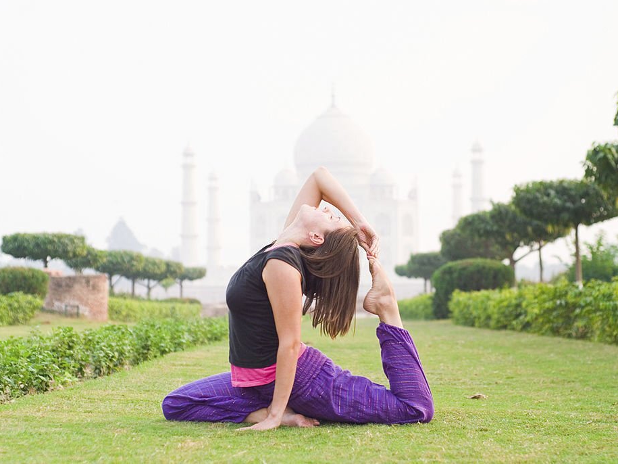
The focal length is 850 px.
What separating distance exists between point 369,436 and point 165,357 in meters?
4.57

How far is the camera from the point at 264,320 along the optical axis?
327 cm

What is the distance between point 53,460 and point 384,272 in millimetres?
1452

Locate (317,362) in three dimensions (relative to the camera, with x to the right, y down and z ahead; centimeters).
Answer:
(3, 52, 335)

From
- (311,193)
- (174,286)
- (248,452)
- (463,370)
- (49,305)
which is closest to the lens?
(248,452)

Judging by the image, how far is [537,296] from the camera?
11.4m

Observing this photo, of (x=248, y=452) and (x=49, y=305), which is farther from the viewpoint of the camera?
(x=49, y=305)

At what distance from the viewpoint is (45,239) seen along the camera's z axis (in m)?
20.1

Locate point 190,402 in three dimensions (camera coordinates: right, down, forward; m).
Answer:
(-0.48, 0.70, 3.46)

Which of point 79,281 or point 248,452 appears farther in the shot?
point 79,281

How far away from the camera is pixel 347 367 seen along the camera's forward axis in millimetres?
6500

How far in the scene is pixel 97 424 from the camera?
11.0 ft

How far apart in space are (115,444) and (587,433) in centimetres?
172

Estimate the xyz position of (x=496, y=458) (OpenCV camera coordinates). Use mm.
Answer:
(583, 704, 2628)

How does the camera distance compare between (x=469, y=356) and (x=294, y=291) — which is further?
(x=469, y=356)

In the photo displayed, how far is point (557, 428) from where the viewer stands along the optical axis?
326 cm

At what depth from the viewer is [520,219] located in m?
20.6

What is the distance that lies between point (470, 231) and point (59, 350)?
18.7 metres

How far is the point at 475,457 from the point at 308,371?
0.85 meters

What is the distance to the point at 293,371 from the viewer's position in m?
3.18

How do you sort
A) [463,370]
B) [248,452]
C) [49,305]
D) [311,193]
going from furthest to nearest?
1. [49,305]
2. [463,370]
3. [311,193]
4. [248,452]

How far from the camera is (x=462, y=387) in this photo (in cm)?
507

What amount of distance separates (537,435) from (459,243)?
2532 centimetres
